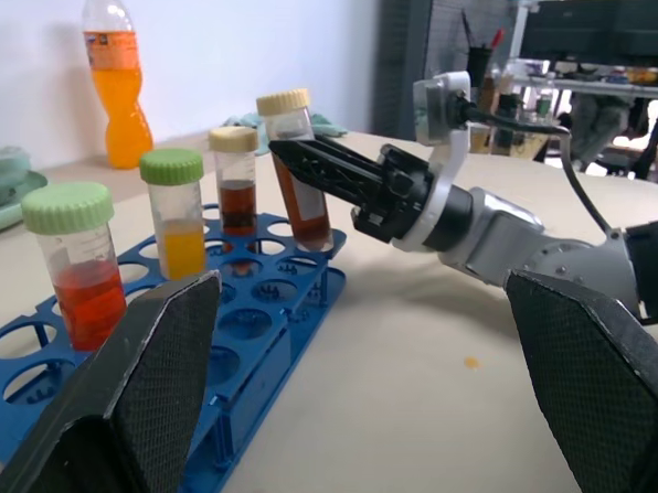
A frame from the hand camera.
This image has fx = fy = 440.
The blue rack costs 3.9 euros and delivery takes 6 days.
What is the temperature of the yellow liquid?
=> I can't tell the liquid's temperature from a photo.
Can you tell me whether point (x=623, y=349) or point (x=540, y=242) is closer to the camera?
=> Point (x=623, y=349)
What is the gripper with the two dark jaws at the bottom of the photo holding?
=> It isn't holding anything; its jaws are open.
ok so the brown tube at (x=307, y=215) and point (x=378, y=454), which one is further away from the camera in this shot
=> The brown tube at (x=307, y=215)
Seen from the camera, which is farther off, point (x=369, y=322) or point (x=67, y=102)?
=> Point (x=67, y=102)
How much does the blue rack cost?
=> The blue rack costs 3.9 euros.
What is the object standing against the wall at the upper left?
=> A bottle of orange drink
